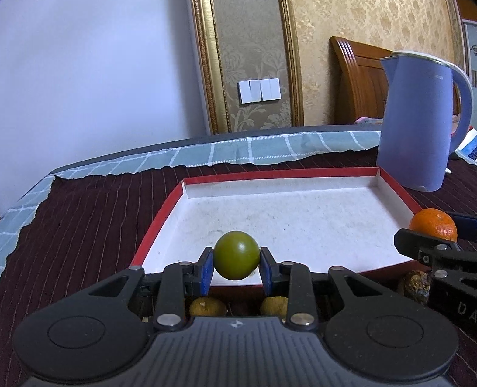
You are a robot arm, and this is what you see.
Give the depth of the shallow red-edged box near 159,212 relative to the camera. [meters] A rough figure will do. 0.27 meters from the camera.
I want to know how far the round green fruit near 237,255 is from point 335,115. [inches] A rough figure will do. It comes to 44 inches.
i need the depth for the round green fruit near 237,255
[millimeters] Close to 135 millimeters.
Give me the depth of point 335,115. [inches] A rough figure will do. I'd say 41 inches.
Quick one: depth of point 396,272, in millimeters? I'd say 163 millimeters.
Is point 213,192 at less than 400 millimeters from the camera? Yes.
